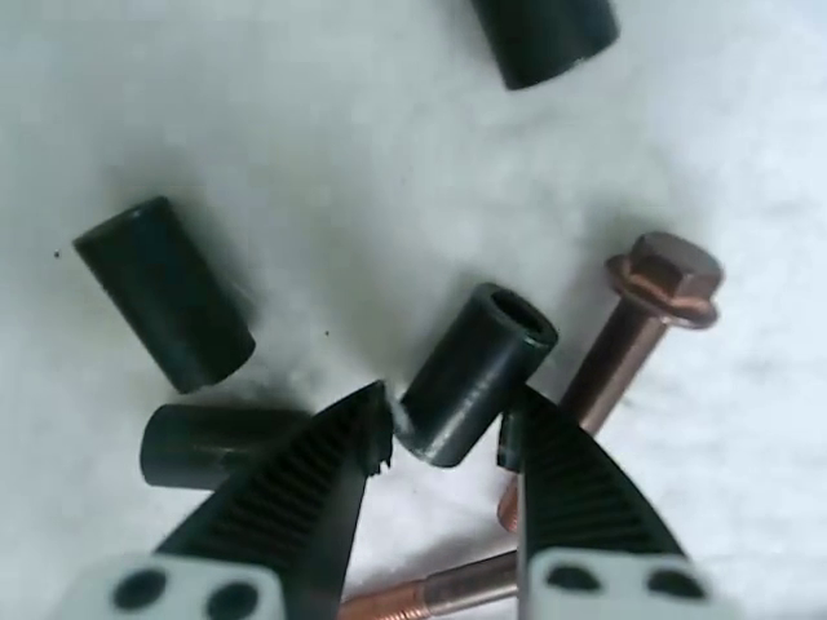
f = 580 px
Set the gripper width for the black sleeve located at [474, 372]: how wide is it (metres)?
0.020

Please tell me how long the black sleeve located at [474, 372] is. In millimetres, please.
41

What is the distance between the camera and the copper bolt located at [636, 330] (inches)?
4.6

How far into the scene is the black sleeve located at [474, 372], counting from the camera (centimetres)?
12.0

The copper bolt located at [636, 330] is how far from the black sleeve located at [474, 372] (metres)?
0.033

